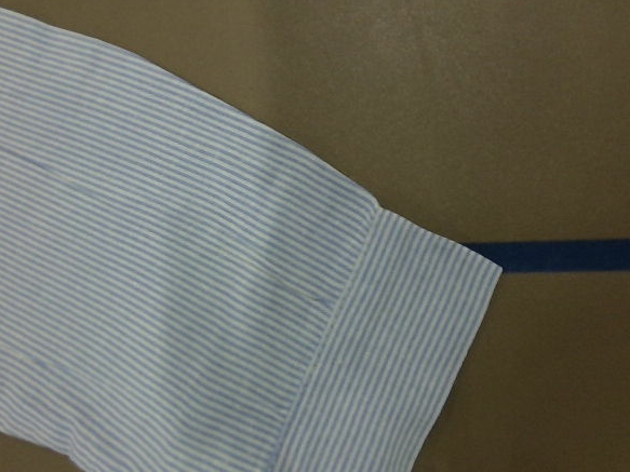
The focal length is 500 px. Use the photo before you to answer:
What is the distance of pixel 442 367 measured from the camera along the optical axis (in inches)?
6.34

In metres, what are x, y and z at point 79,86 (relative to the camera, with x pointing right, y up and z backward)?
(-0.088, 0.056, -0.188)

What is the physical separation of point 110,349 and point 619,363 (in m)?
0.169

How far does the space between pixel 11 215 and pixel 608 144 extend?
0.693 ft

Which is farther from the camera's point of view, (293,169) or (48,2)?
(48,2)

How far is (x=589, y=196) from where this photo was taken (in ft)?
0.509

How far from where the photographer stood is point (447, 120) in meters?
0.164

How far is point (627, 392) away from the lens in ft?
0.496

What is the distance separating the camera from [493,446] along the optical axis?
0.157 meters

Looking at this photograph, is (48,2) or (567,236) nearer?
(567,236)

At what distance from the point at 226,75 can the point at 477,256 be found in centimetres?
10.7

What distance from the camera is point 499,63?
162 millimetres

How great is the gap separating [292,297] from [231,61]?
3.41 inches

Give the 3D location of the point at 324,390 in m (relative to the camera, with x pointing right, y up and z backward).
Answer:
(0.003, -0.051, -0.166)

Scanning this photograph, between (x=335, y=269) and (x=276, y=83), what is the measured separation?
0.068 meters

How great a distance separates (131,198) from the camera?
0.598 feet

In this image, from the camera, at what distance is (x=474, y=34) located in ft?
0.536

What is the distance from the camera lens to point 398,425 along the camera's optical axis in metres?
0.161

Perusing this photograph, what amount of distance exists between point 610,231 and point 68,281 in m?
0.186

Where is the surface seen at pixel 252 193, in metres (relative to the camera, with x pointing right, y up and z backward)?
(-0.022, 0.015, -0.175)

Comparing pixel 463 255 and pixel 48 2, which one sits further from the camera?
pixel 48 2
